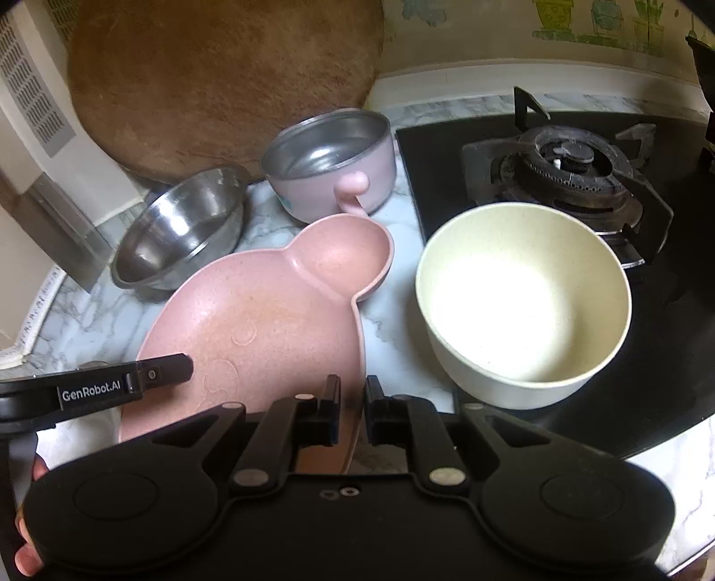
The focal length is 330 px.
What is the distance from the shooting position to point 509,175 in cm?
26.3

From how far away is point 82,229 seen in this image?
39.2 cm

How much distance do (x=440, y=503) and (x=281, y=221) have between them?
0.33 m

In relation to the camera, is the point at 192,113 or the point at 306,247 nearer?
the point at 306,247

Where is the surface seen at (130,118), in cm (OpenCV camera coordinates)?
(-26.6, -22.4, 28.9)

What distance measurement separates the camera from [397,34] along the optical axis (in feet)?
1.15

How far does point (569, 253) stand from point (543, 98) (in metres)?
0.40

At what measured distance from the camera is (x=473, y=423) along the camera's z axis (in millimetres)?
78

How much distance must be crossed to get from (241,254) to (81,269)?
389mm

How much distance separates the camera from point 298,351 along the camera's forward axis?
18.8 cm

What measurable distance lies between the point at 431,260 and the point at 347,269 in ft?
0.17

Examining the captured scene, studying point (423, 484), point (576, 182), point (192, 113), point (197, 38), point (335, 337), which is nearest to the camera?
point (423, 484)

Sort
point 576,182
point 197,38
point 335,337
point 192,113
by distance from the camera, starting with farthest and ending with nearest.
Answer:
point 192,113, point 197,38, point 576,182, point 335,337

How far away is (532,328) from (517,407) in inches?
2.71

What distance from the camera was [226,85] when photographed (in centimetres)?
29.3

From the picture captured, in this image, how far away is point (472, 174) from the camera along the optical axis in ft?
0.78

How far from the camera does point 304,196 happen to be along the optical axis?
264 mm

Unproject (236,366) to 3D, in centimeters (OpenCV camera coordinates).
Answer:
(-7.0, 3.8, 19.3)

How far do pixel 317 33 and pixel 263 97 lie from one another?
96mm

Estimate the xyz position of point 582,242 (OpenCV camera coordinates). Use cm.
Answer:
(13.2, -3.5, 15.4)

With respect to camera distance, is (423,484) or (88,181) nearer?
(423,484)

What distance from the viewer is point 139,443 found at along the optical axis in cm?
6.0
